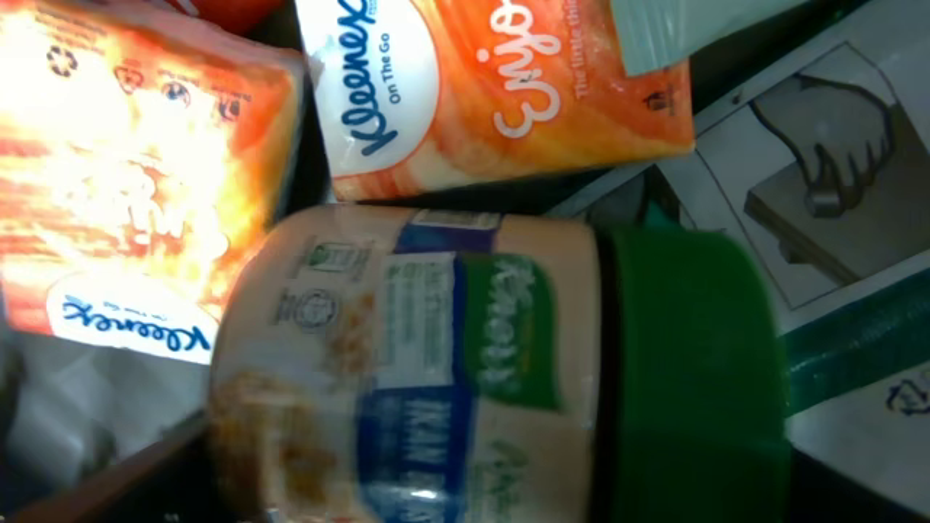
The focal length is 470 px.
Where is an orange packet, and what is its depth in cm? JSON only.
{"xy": [475, 89], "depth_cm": 9.0}
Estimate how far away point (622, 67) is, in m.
0.09
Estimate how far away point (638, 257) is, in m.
0.07
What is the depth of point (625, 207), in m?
0.11
